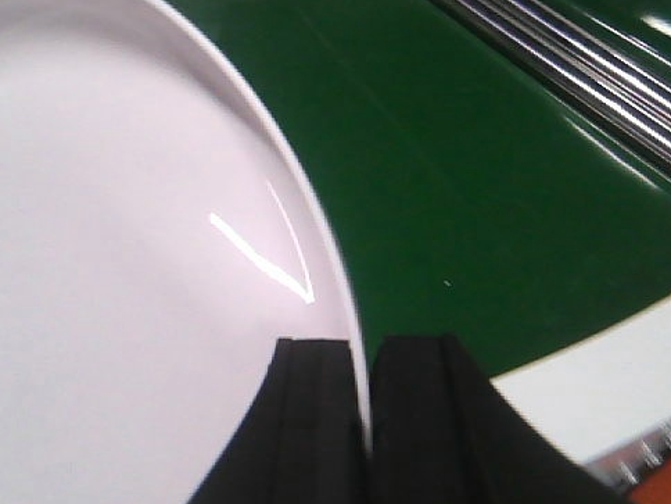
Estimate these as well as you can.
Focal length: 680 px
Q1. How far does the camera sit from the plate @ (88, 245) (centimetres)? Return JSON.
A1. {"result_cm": 16.9}

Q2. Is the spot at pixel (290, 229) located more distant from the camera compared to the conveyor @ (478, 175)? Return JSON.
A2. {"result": false}

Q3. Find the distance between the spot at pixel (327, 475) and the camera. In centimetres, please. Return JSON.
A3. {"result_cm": 8.1}

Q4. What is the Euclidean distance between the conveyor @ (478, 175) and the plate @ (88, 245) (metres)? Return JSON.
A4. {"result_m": 0.390}

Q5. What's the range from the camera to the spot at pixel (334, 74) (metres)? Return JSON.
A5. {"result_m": 0.586}

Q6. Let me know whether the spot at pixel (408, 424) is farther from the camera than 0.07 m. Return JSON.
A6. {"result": true}

